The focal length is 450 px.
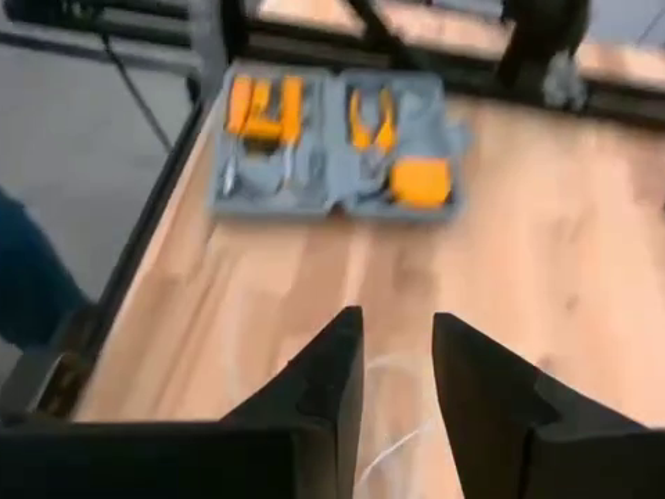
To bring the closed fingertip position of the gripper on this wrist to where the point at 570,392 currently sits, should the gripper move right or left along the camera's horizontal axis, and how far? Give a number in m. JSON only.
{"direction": "right", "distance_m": 0.019}

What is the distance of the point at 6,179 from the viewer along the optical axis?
135.4cm

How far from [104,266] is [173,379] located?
1001 mm

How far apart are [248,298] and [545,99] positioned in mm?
428

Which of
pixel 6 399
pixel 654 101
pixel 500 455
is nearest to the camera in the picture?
pixel 500 455

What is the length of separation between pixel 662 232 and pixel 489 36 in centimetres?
34.5

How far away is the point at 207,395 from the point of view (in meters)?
0.353

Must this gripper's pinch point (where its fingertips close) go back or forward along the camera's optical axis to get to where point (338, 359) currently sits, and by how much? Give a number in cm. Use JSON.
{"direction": "back", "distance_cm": 3.2}

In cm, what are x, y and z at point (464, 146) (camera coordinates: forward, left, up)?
(47.3, -14.2, 11.0)

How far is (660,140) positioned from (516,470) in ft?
2.079

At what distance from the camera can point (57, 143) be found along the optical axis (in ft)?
4.702

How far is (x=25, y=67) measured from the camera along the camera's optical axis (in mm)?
1594

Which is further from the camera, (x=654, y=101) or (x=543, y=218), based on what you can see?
(x=654, y=101)

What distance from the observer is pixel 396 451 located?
1.107ft

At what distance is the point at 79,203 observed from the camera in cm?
132.7

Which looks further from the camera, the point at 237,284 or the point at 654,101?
the point at 654,101

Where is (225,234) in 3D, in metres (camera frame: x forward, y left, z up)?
(0.430, 0.101, 0.014)

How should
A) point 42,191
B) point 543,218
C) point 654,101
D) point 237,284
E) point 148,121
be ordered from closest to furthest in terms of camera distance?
point 237,284 → point 543,218 → point 654,101 → point 42,191 → point 148,121

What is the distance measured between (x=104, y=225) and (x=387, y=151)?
1.083m

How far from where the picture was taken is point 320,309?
0.395 meters

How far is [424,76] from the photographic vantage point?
530 millimetres

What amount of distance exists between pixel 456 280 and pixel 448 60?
307 millimetres

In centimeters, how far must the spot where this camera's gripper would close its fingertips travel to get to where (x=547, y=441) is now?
5.6

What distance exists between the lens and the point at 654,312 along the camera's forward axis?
410 mm

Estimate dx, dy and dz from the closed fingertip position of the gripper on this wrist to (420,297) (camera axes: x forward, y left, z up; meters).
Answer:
(0.298, -0.064, -0.025)

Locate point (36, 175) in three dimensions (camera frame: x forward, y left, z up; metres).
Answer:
(1.368, 0.873, 0.219)

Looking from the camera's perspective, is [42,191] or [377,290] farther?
[42,191]
